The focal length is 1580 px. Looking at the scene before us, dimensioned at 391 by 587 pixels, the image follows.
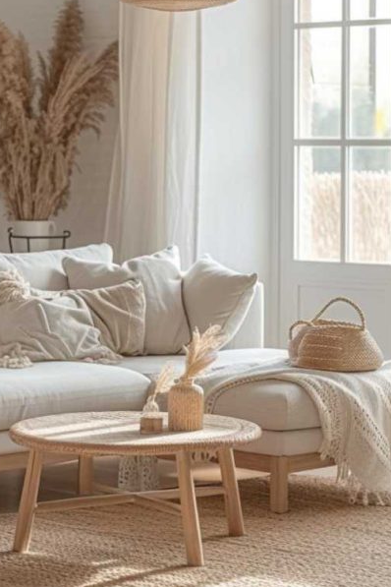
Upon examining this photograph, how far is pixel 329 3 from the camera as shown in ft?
24.1

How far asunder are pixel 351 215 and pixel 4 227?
6.12ft

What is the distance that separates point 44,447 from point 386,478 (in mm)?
1467

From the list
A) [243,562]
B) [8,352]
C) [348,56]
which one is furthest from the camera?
[348,56]

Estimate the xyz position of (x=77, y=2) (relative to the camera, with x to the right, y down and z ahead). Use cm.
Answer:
(-58, -143, 777)

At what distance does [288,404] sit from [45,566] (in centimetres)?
112

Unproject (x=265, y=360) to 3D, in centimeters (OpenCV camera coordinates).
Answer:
(27, 26, 617)

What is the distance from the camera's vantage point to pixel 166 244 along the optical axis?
732cm

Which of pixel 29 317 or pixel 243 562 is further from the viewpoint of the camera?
pixel 29 317

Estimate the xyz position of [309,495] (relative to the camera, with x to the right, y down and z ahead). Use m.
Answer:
(0.42, 0.75, 5.89)

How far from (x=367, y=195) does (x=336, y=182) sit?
0.20 metres

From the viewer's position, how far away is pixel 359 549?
4960 millimetres

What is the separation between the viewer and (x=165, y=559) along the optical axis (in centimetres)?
482

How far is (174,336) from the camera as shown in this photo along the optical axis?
637 centimetres

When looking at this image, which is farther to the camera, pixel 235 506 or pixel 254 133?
pixel 254 133

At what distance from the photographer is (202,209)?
7.36 meters

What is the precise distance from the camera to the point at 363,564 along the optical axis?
4741 millimetres

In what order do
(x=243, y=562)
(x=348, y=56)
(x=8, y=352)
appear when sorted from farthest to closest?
1. (x=348, y=56)
2. (x=8, y=352)
3. (x=243, y=562)

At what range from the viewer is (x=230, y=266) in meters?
7.50

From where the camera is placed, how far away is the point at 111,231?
24.6 ft

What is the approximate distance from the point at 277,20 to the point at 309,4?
0.19 meters

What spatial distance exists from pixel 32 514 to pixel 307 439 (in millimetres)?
1090

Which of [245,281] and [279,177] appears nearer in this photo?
[245,281]
